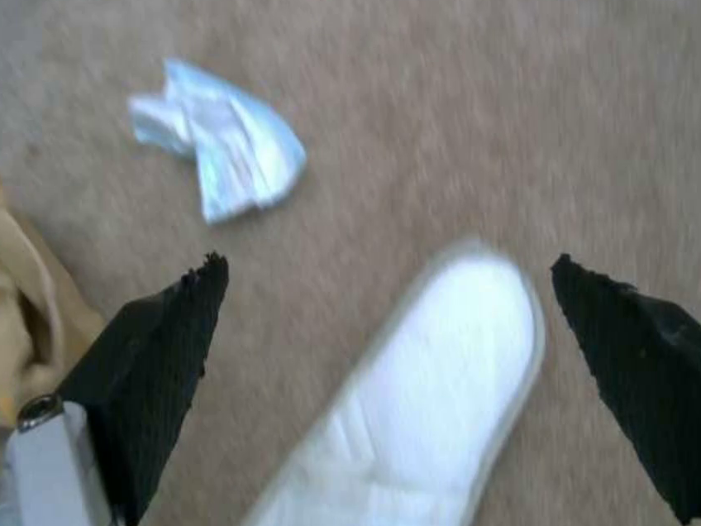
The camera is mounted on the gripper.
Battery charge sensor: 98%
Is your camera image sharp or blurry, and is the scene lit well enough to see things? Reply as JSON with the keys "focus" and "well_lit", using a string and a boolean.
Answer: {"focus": "blurry", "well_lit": true}
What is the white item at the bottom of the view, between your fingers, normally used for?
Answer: Wearing on a foot
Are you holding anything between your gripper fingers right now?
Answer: No, the gripper's fingers are open and not holding anything.
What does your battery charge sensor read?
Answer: The battery charge sensor reads 98%.
Is the slipper @ 426,405 more in the foreground than pixel 331,285? (yes/no)
Answer: yes
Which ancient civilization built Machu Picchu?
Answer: Machu Picchu was built by the Inca civilization.
